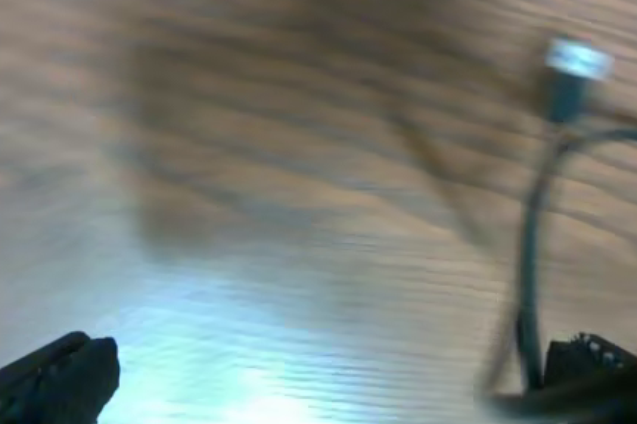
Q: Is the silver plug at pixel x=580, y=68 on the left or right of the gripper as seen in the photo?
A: right
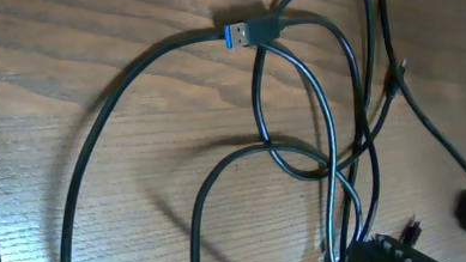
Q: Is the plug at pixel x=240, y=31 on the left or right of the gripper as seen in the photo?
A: right
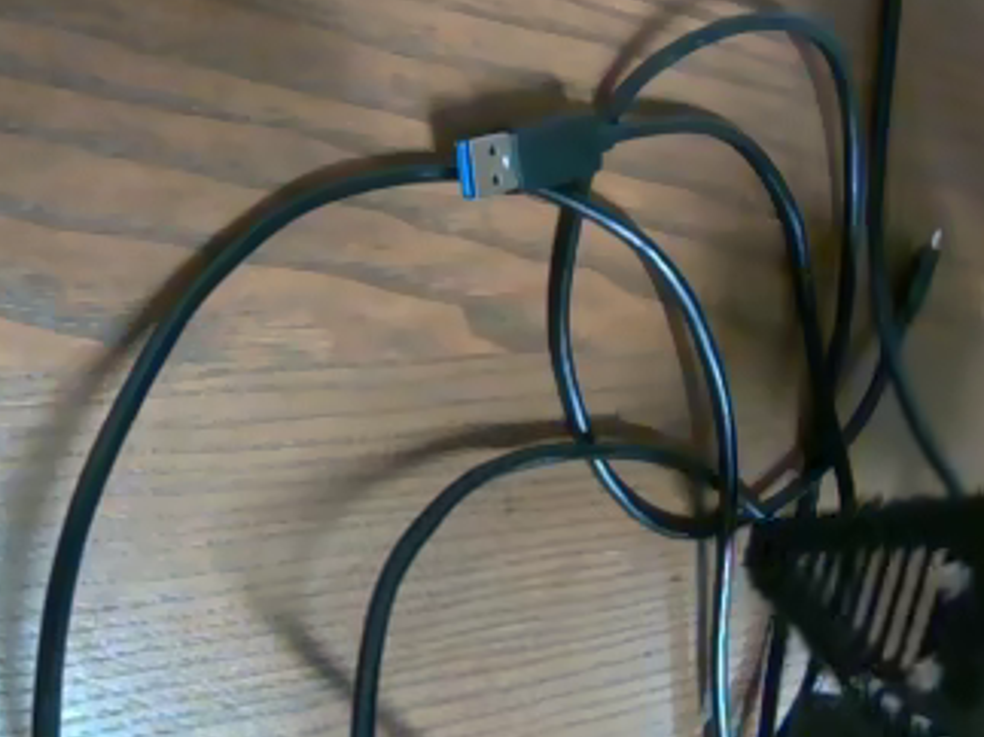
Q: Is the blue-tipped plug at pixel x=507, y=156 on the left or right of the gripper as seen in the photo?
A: right
